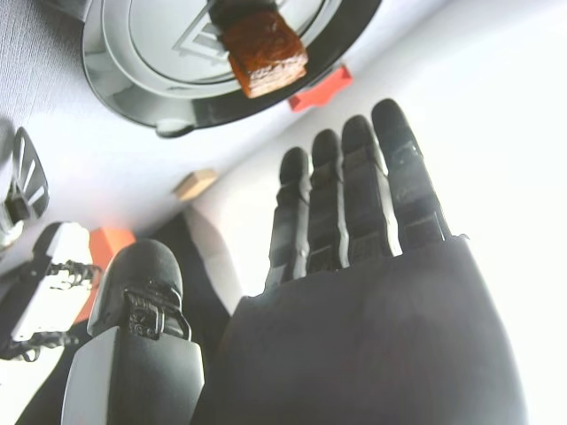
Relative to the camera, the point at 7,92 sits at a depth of 13 centimetres.
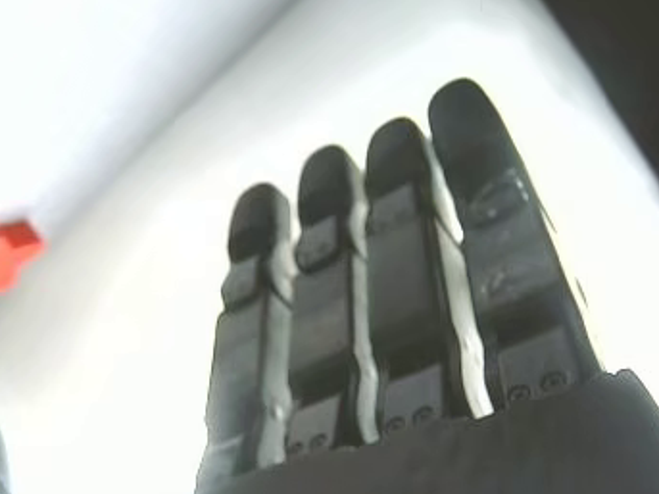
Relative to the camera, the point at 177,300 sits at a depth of 35 centimetres.
